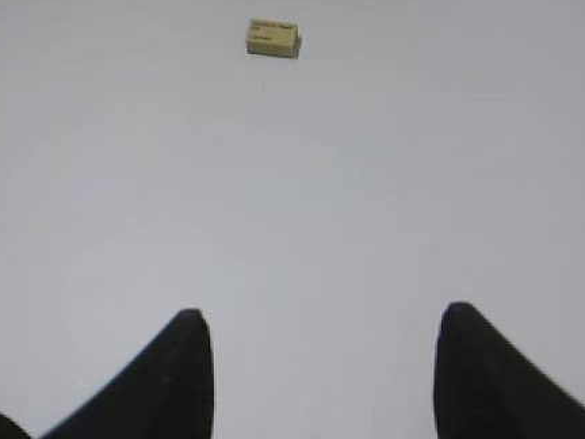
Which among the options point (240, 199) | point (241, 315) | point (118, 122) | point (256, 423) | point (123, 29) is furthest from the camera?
point (123, 29)

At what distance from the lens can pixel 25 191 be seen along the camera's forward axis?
0.392m

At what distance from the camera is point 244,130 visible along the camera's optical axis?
41.0 cm

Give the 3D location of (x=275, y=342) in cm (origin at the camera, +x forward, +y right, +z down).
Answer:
(34.1, -0.9, 6.3)

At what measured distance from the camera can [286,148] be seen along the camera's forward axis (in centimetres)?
40.3

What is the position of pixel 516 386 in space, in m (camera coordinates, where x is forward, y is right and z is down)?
(0.088, 0.030, 0.022)

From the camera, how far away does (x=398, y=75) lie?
1.409ft

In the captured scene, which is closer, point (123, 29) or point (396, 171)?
point (396, 171)

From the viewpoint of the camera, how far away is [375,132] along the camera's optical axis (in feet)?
1.336

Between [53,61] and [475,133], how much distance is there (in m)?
0.274

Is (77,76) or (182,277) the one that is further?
(77,76)

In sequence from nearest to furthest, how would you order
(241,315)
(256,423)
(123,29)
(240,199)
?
(256,423), (241,315), (240,199), (123,29)

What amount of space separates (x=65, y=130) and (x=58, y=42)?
0.246ft

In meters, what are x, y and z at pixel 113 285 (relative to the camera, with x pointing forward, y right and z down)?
(0.360, -0.095, 0.035)

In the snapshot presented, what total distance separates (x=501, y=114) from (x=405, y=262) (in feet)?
0.406

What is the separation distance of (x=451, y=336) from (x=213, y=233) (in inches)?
10.90

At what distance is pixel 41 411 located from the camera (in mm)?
329

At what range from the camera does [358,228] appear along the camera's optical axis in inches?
14.67

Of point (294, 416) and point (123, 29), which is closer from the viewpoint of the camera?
point (294, 416)

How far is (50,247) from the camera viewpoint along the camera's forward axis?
1.224 ft

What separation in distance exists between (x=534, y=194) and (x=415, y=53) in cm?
12.7

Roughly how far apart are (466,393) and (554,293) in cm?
27.5

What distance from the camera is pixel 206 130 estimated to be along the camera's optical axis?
41.1 centimetres
